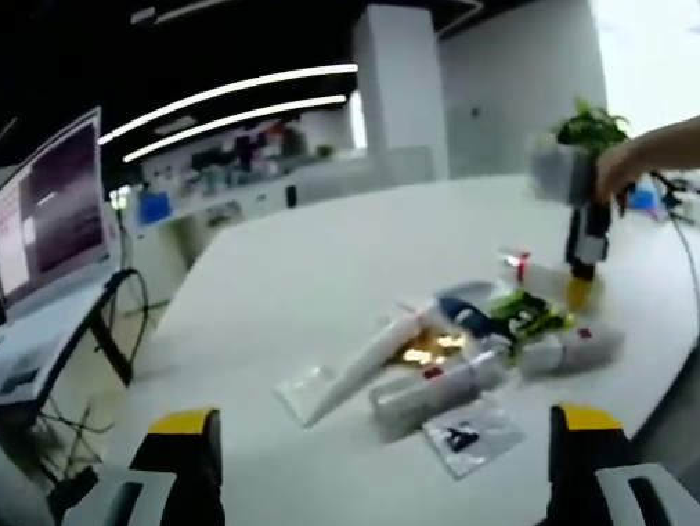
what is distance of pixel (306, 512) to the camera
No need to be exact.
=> around 14 centimeters
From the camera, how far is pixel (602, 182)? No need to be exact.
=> around 21 centimeters
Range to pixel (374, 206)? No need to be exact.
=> around 93 centimeters
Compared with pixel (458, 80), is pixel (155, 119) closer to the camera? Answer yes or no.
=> no
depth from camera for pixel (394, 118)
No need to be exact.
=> around 255 centimeters
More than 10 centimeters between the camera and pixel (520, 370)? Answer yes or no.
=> yes
